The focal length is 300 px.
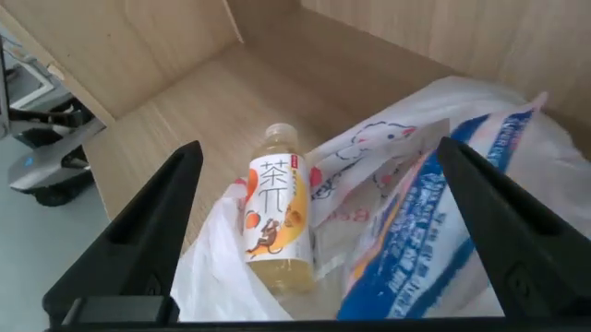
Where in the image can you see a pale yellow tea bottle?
(275,217)

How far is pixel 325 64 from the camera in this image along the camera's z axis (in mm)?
480

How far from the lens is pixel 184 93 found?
50.7 cm

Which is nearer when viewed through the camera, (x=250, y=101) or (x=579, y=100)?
(x=579, y=100)

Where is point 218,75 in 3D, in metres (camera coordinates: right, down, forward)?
(-0.130, -0.156, 0.521)

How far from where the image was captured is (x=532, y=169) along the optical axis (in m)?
0.196

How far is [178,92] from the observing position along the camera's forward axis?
512 millimetres

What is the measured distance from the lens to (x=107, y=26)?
436 mm

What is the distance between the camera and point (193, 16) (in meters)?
0.483

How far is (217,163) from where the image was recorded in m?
0.390

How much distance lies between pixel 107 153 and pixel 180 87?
0.162 m

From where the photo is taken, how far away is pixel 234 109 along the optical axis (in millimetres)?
454

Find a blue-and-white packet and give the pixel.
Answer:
(434, 231)

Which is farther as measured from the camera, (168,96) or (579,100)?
(168,96)

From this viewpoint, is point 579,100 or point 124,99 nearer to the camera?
point 579,100

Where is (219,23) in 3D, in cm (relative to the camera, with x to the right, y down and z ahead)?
(-12.5, -24.1, 50.9)

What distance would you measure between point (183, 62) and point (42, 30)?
0.188 metres

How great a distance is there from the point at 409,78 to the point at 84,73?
0.479 metres

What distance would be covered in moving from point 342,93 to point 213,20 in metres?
0.257
